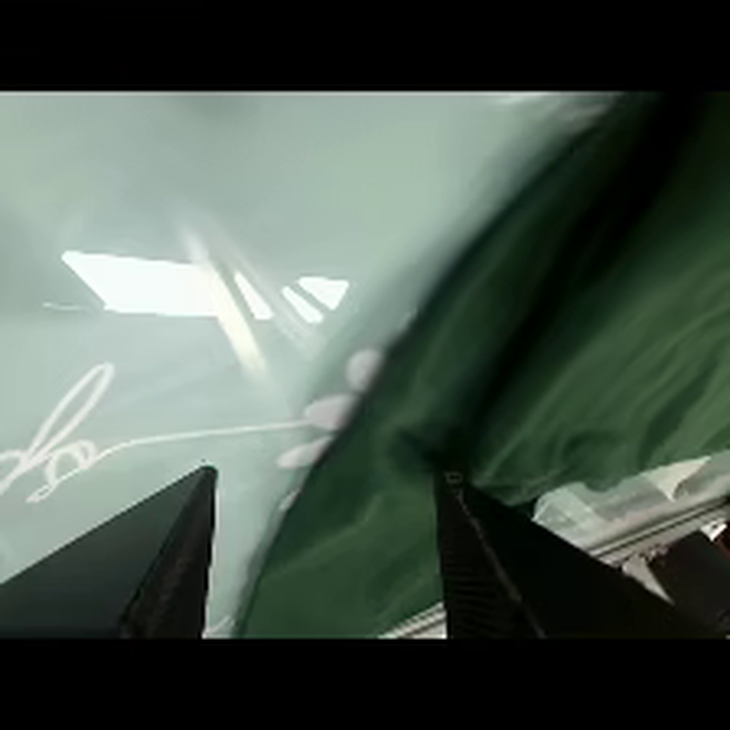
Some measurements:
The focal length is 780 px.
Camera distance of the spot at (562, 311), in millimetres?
~279 mm.
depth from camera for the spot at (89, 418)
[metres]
~0.189 m.
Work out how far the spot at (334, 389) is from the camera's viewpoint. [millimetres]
~239 mm.
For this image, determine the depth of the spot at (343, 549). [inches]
~12.2 in.
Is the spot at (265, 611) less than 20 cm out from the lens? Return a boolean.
False
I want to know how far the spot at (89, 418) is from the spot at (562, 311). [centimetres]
~16.9 cm.
